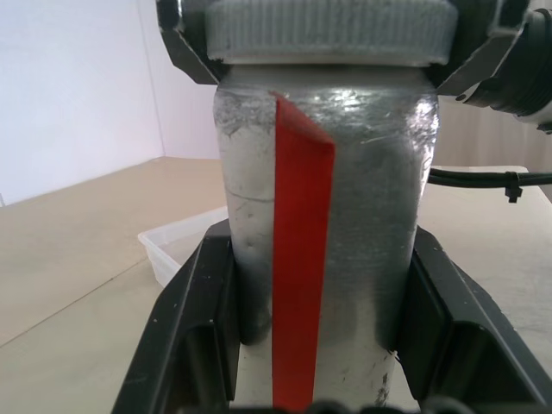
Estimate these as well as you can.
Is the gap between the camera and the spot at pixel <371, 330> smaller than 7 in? yes
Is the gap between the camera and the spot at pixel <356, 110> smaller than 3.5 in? yes
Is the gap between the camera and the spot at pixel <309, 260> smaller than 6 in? yes
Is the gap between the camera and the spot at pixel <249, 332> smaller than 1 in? no
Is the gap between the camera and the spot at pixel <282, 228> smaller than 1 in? no
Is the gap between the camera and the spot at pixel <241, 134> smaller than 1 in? no
